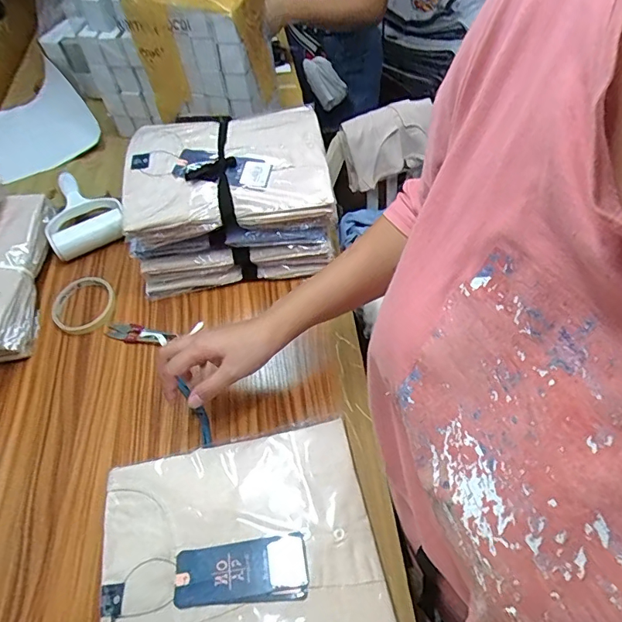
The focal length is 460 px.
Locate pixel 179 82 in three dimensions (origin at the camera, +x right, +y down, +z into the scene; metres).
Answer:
(-0.227, -0.397, 0.791)

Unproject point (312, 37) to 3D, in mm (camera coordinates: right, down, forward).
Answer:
(3, -665, 1108)

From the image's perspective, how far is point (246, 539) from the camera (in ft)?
1.411

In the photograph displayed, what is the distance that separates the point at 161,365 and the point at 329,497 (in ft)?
0.693

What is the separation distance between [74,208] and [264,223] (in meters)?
0.320

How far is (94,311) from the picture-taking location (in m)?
0.623

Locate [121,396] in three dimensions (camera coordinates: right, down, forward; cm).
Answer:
(-23.1, 10.5, 55.7)

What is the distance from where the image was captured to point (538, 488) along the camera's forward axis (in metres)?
0.193

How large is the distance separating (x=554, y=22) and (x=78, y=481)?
0.563m

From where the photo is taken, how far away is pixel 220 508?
1.482 feet

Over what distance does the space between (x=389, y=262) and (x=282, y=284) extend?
0.205 m

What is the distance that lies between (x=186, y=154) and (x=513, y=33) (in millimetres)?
452

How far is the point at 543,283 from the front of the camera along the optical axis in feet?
0.658

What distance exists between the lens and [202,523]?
1.456 ft

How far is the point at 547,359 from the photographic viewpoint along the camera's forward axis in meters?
0.205

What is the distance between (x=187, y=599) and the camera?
0.407 m

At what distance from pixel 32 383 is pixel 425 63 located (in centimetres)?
141.0

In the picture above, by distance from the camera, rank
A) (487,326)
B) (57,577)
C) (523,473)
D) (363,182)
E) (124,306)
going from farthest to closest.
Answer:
(363,182)
(124,306)
(57,577)
(487,326)
(523,473)

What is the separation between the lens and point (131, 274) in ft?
2.162

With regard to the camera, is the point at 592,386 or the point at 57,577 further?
the point at 57,577

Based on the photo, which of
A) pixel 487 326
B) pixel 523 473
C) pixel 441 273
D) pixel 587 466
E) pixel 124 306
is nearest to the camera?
pixel 587 466

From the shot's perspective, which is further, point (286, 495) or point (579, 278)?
point (286, 495)

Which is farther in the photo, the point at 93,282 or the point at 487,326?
the point at 93,282
